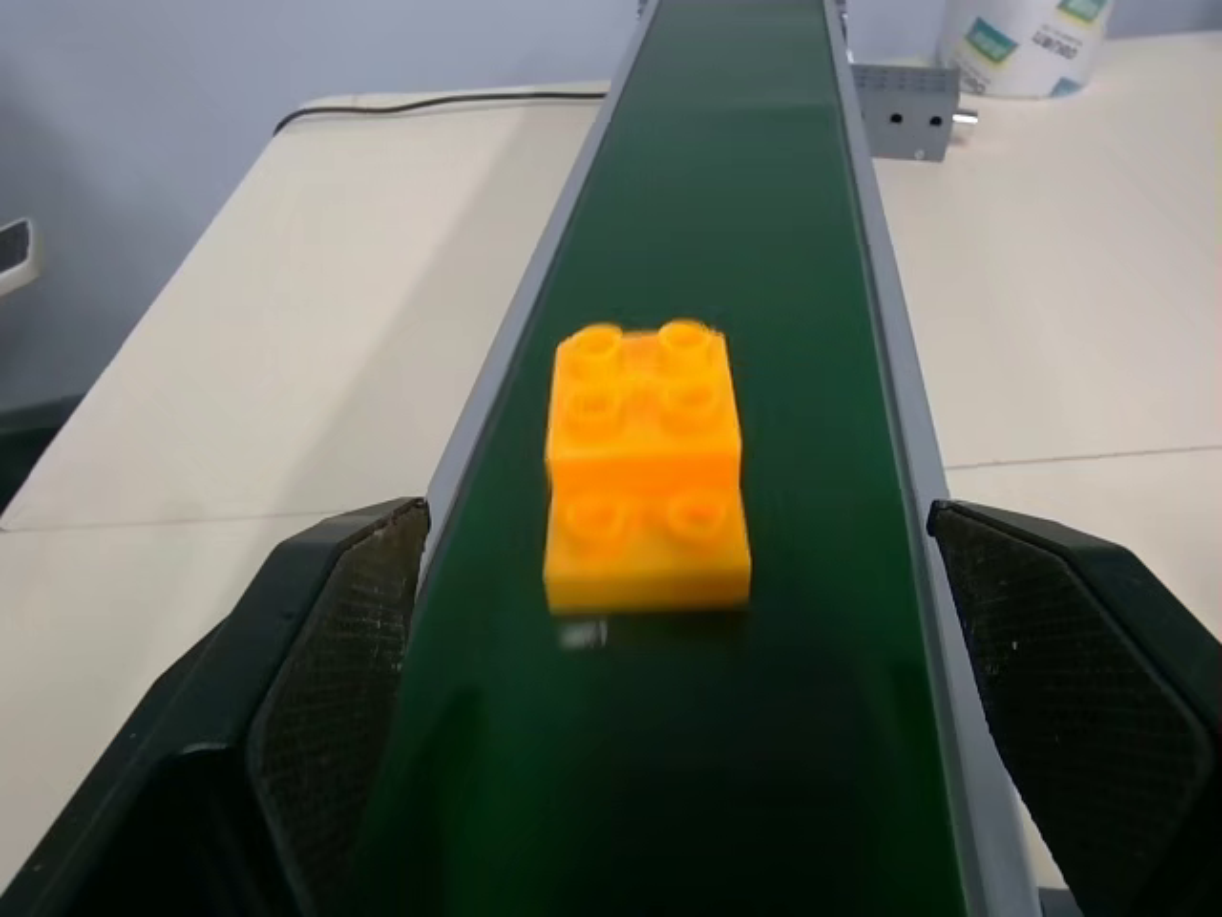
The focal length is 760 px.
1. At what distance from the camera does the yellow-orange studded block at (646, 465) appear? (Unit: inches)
4.4
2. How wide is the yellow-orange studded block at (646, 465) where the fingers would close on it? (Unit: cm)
2.9
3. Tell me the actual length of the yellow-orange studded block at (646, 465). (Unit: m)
0.046
